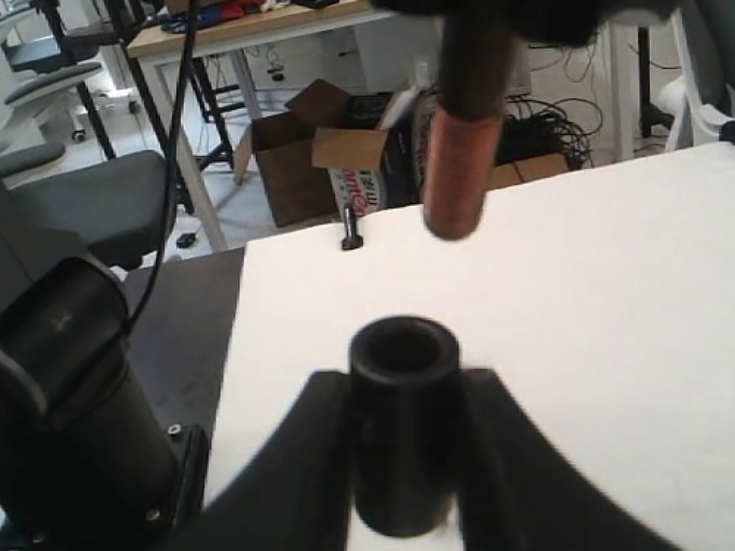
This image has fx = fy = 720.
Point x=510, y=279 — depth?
~606 millimeters
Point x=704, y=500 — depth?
~394 millimeters
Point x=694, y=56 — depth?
~1113 millimeters
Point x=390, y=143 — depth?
~1993 millimeters
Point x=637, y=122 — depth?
~2410 millimeters
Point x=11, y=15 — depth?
~3300 millimeters
